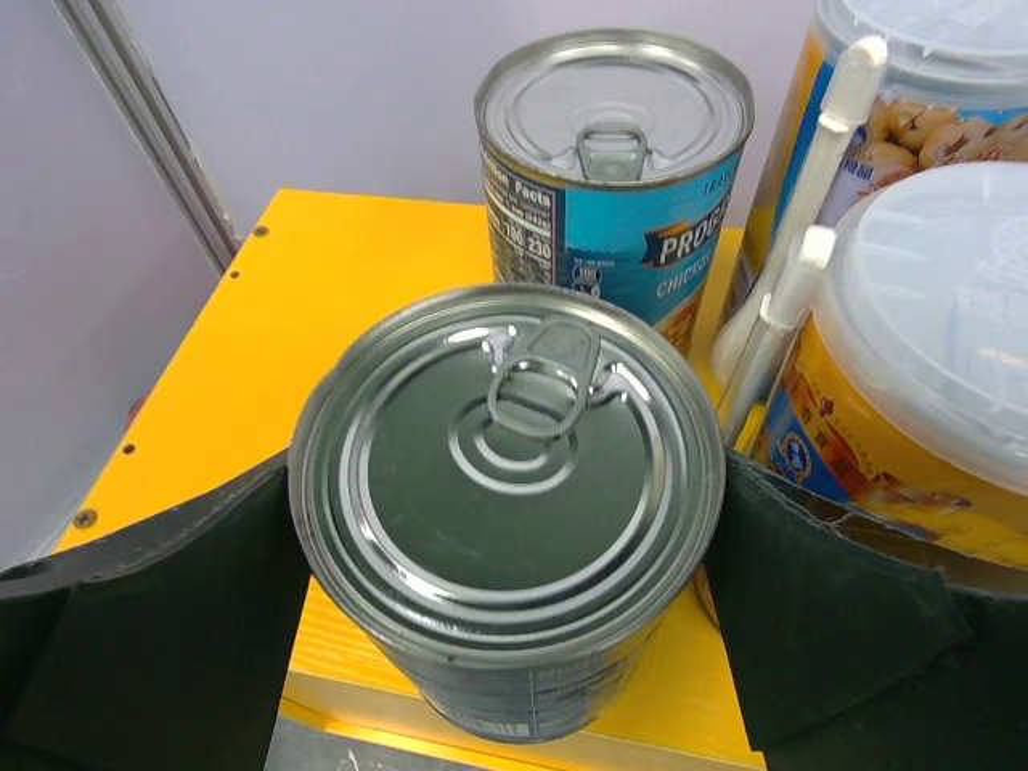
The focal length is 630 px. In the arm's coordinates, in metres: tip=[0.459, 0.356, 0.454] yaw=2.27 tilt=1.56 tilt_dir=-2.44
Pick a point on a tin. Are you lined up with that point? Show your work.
Tin: pixel (508, 456)
Where the gripper would land if lowered straight down: (506, 458)
Offset right in the image ≈ 0.001 m
Offset up in the image ≈ -0.017 m
Image right, in the arm's axes = (cos(yaw), sin(yaw)) = (cos(2.27), sin(2.27)) = (-0.644, 0.765)
Image up, in the arm's axes = (-sin(yaw), cos(yaw)) = (-0.765, -0.644)
Move = offset right × image right + offset up × image up = 0.001 × (-0.644, 0.765) + (-0.017) × (-0.765, -0.644) = (0.012, 0.012) m
Target = tip + move = (0.459, 0.356) + (0.012, 0.012) = (0.471, 0.368) m
Length of the move = √(0.012² + 0.012²) = 0.017 m
Lined up (within 0.02 m)? 0.017 < 0.02, so yes
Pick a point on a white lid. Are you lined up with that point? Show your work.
White lid: pixel (922, 304)
Where the gripper would land if lowered straight down: (506, 458)
Offset right in the image ≈ 0.068 m
Offset up in the image ≈ -0.009 m (measured parallel to the ground, though from here the point appears above the landing spot)
Image right, in the arm's axes = (cos(yaw), sin(yaw)) = (cos(2.27), sin(2.27)) = (-0.644, 0.765)
Image up, in the arm's axes = (-sin(yaw), cos(yaw)) = (-0.765, -0.644)
Move = offset right × image right + offset up × image up = 0.068 × (-0.644, 0.765) + (-0.009) × (-0.765, -0.644) = (-0.037, 0.058) m
Target = tip + move = (0.459, 0.356) + (-0.037, 0.058) = (0.422, 0.414) m
Length of the move = √((-0.037)² + 0.058²) = 0.069 m
Lined up (within 0.02 m)? 0.069 ≥ 0.02, so no
